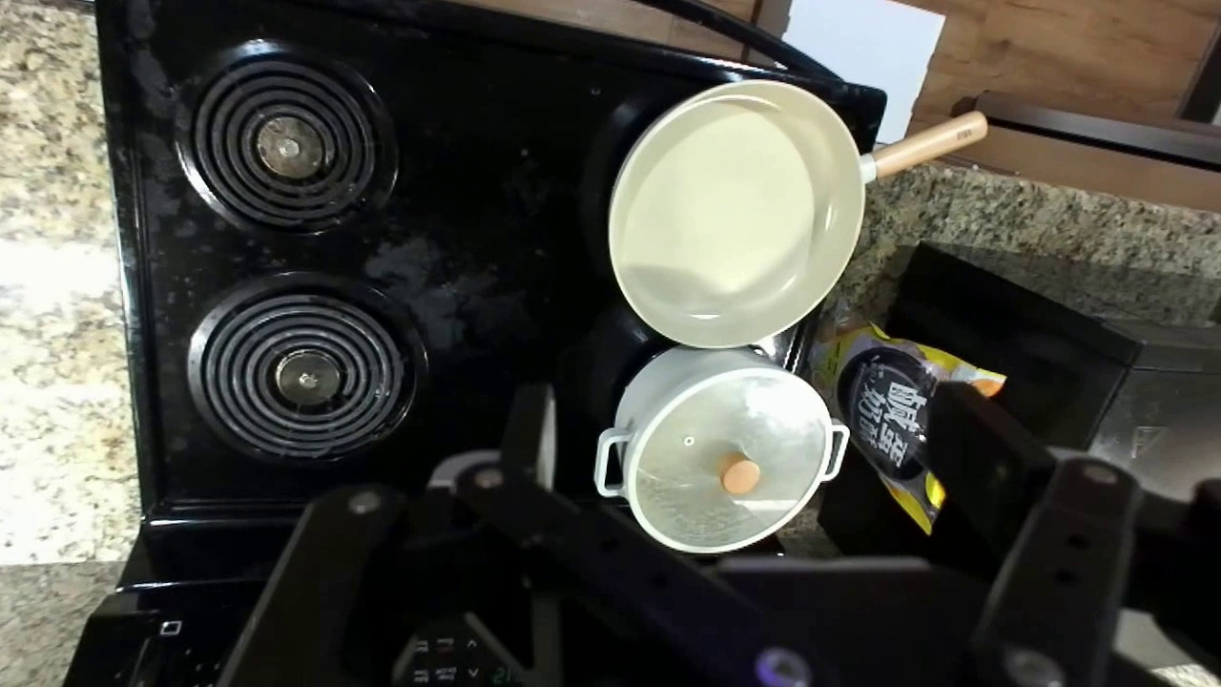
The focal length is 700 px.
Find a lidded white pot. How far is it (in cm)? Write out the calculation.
Pixel: (706, 458)
Opposite edges: (633, 378), (794, 515)
Size in the image = sqrt((794 - 633)^2 + (515 - 378)^2) = 211 px
Real size ≈ 26.3 cm
Distance from the camera = focal length * real size / size in the image = 700 * 26.3 / 211 = 87.3 cm
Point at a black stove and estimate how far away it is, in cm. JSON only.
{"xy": [477, 239], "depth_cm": 74.0}
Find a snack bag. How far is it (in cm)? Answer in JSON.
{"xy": [887, 411], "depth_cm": 83.5}
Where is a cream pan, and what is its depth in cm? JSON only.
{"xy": [730, 192], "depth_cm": 77.3}
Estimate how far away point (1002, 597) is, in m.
0.080
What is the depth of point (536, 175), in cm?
72.6
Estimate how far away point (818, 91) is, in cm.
76.9
